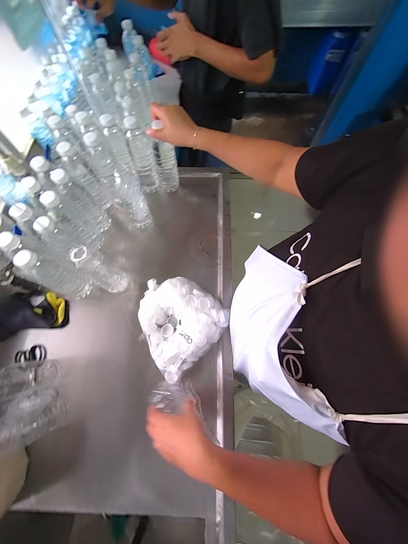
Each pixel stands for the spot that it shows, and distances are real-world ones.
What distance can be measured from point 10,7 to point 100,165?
0.54 m

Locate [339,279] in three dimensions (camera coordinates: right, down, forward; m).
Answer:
(0.143, 0.008, 0.214)

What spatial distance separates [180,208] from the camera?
2.172 feet

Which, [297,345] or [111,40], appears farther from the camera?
[111,40]

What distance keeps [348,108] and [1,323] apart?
2030 millimetres

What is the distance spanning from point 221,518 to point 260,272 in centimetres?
48.9

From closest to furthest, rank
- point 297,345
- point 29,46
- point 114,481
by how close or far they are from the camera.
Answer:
1. point 297,345
2. point 114,481
3. point 29,46

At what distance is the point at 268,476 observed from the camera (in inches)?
11.54

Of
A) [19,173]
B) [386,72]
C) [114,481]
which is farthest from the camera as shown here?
[386,72]

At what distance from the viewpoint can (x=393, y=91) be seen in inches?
45.53

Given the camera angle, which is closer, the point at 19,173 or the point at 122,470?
the point at 122,470

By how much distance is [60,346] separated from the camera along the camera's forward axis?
0.51 m

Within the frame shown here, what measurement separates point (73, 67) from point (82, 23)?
19.7 cm

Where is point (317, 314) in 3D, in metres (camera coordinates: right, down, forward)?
(0.127, 0.047, 0.225)

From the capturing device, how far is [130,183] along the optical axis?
47.8 centimetres

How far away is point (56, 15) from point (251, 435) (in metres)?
1.99

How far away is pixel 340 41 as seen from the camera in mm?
1579

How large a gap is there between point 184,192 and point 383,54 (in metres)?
1.41

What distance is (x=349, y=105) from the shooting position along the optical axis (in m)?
1.30

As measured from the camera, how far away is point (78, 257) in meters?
0.37

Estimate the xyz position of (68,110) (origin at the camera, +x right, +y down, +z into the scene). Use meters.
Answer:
(-0.375, -0.449, 0.559)

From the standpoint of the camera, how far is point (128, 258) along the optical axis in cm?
70.8

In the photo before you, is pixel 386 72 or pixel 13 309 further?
pixel 386 72
